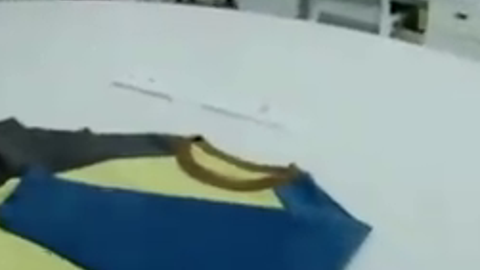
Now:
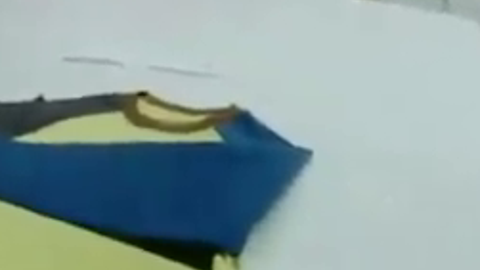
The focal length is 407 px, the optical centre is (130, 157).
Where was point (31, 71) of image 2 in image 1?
[74, 94]
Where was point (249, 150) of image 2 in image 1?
[309, 220]
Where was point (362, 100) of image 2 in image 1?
[419, 168]
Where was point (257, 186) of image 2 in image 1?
[314, 264]
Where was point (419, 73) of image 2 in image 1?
[473, 139]
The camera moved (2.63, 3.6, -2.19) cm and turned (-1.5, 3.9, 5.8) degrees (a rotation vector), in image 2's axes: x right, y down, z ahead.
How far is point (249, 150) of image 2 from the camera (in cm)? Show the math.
In image 1: (309, 220)
Lens distortion: too large to triangulate
Estimated depth ≈ 35.4 cm
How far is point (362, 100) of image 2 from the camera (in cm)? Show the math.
In image 1: (419, 168)
Lens distortion: too large to triangulate
Estimated depth ≈ 40.9 cm
